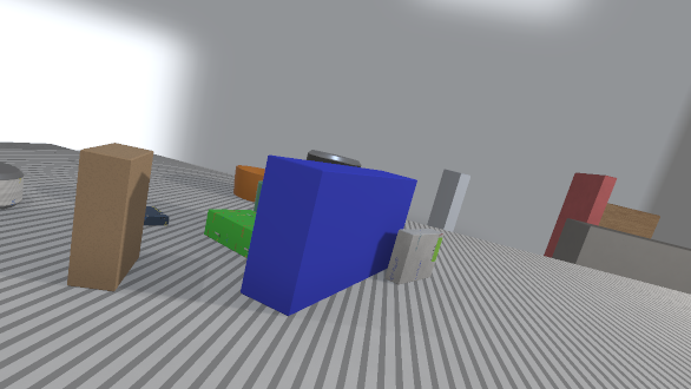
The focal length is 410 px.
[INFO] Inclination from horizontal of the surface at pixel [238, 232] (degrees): 89 deg
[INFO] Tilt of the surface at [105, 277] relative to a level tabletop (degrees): 90 deg
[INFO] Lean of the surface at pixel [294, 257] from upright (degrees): 0 deg
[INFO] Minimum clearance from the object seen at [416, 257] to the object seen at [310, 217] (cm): 1.2 centimetres
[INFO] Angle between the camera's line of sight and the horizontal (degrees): 7 deg
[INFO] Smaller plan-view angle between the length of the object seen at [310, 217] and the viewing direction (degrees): 24 deg
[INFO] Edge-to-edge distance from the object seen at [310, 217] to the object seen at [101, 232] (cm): 8.9 centimetres
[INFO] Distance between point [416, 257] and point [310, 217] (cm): 21.5 centimetres
